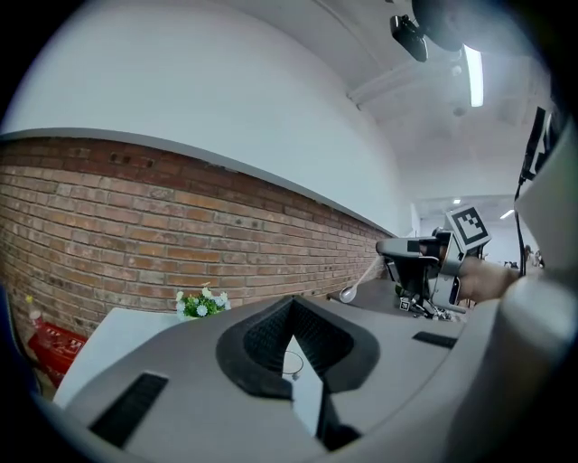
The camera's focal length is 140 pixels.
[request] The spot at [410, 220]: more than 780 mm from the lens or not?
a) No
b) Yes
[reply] b
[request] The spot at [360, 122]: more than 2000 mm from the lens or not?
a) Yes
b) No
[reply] b
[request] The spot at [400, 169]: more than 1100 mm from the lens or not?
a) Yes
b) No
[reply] a
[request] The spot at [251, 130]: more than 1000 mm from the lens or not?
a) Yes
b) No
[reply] b
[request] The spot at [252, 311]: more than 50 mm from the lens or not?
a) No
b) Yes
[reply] b
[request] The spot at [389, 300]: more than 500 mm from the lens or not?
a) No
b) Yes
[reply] b
